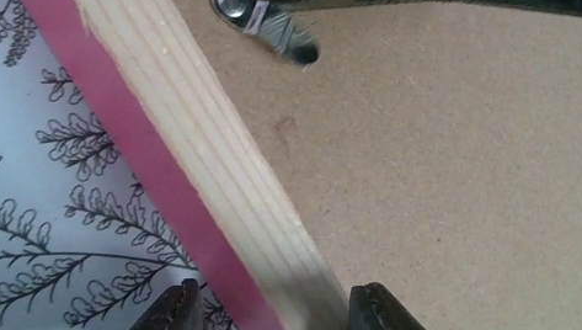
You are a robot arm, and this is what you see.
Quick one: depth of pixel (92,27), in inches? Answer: roughly 3 in
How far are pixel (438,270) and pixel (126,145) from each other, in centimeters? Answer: roughly 8 cm
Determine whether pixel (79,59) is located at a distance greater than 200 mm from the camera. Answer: no
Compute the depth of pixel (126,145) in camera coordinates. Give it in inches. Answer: roughly 4 in
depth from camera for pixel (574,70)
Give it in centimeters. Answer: roughly 18 cm
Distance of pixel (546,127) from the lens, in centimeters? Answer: roughly 16 cm
